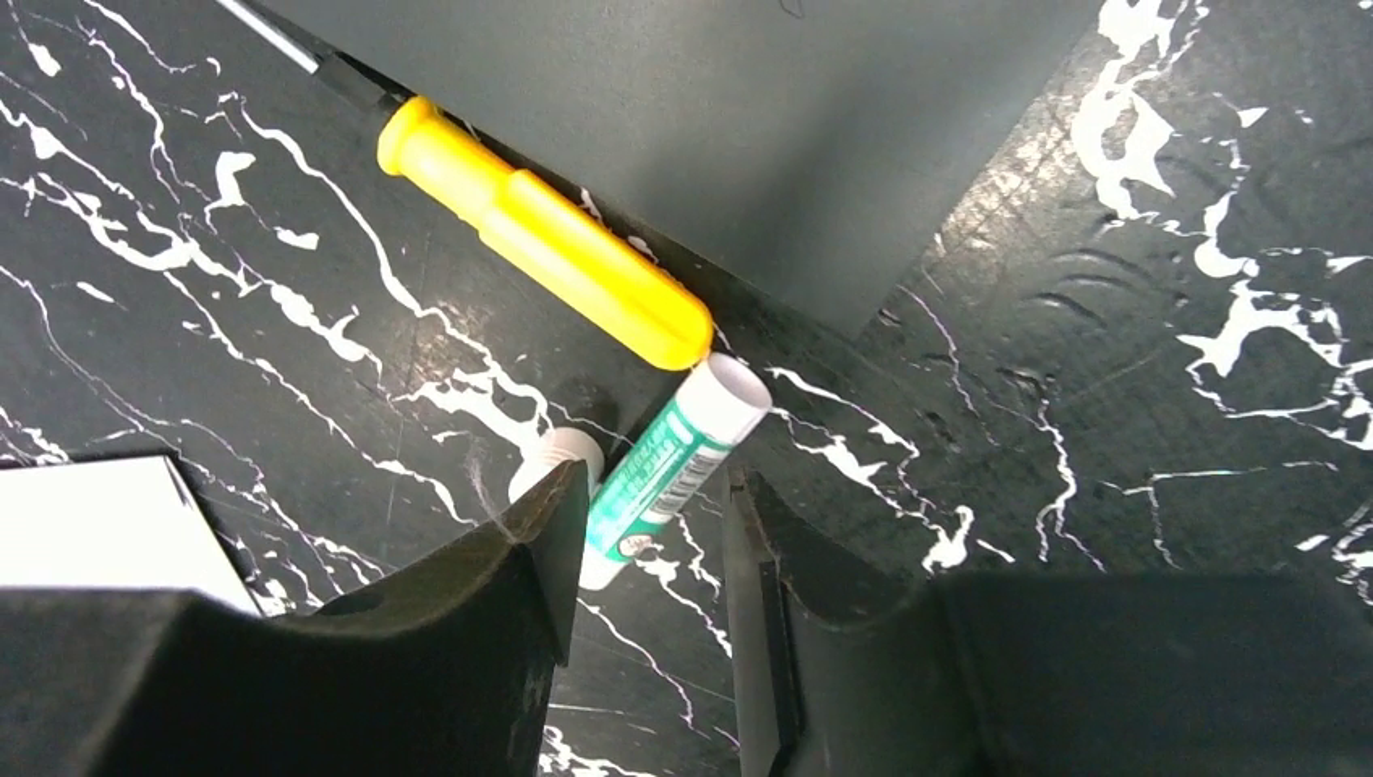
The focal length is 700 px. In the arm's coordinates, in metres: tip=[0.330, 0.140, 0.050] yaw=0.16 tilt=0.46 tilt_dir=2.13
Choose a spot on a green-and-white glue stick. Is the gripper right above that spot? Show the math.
Green-and-white glue stick: at (672, 460)
Where the gripper would land: (668, 436)
Offset right in the image ~ 0.001 m
Offset up in the image ~ -0.006 m
Image right, in the arm's axes = (cos(yaw), sin(yaw)) = (cos(0.16), sin(0.16)) = (0.987, 0.159)
Image up, in the arm's axes = (-sin(yaw), cos(yaw)) = (-0.159, 0.987)
Move = offset right * image right + offset up * image up = 0.001 * (0.987, 0.159) + (-0.006) * (-0.159, 0.987) = (0.002, -0.006) m
Goal = tip + move = (0.330, 0.140) + (0.002, -0.006) = (0.332, 0.134) m
Distance to move = sqrt(0.002**2 + (-0.006)**2) = 0.006 m
Lined up (within 0.02 m)? 0.006 < 0.02, so yes
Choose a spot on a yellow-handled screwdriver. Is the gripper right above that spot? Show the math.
Yellow-handled screwdriver: at (541, 235)
Where the gripper would land: (668, 436)
Offset right in the image ~ -0.027 m
Offset up in the image ~ 0.046 m
Image right, in the arm's axes = (cos(yaw), sin(yaw)) = (cos(0.16), sin(0.16)) = (0.987, 0.159)
Image up, in the arm's axes = (-sin(yaw), cos(yaw)) = (-0.159, 0.987)
Move = offset right * image right + offset up * image up = -0.027 * (0.987, 0.159) + 0.046 * (-0.159, 0.987) = (-0.034, 0.041) m
Goal = tip + move = (0.330, 0.140) + (-0.034, 0.041) = (0.296, 0.181) m
Distance to move = sqrt((-0.034)**2 + 0.041**2) = 0.053 m
Lined up (within 0.02 m)? 0.053 >= 0.02, so no
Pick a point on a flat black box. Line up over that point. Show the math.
Flat black box: at (731, 112)
Where the gripper would land: (668, 436)
Offset right in the image ~ 0.015 m
Offset up in the image ~ 0.072 m
Image right, in the arm's axes = (cos(yaw), sin(yaw)) = (cos(0.16), sin(0.16)) = (0.987, 0.159)
Image up, in the arm's axes = (-sin(yaw), cos(yaw)) = (-0.159, 0.987)
Move = offset right * image right + offset up * image up = 0.015 * (0.987, 0.159) + 0.072 * (-0.159, 0.987) = (0.003, 0.073) m
Goal = tip + move = (0.330, 0.140) + (0.003, 0.073) = (0.333, 0.213) m
Distance to move = sqrt(0.003**2 + 0.073**2) = 0.073 m
Lined up before the move (within 0.02 m)? 0.073 >= 0.02, so no
